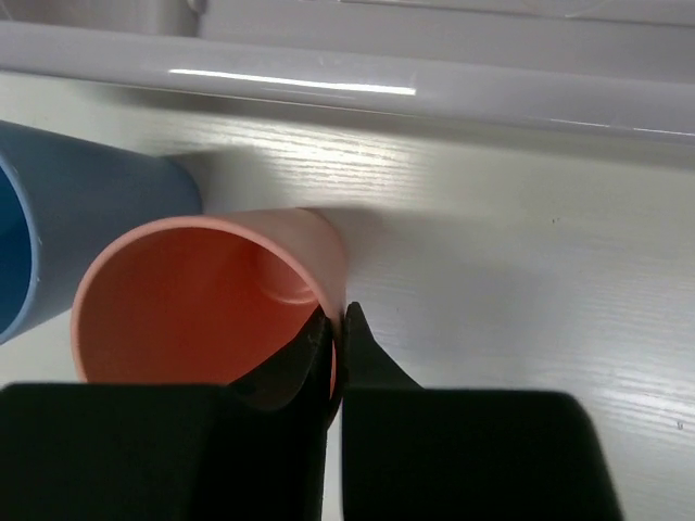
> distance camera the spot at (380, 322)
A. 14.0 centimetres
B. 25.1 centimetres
B. 25.1 centimetres
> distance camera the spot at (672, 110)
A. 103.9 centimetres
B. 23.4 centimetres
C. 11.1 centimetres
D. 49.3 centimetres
C. 11.1 centimetres
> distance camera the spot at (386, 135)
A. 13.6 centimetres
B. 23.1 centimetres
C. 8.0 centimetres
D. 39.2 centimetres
B. 23.1 centimetres
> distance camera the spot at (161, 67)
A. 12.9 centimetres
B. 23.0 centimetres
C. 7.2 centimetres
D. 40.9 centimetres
A. 12.9 centimetres
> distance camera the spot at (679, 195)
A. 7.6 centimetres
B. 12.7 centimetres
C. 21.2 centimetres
C. 21.2 centimetres
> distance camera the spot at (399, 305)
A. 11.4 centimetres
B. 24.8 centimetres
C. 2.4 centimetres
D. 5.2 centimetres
B. 24.8 centimetres
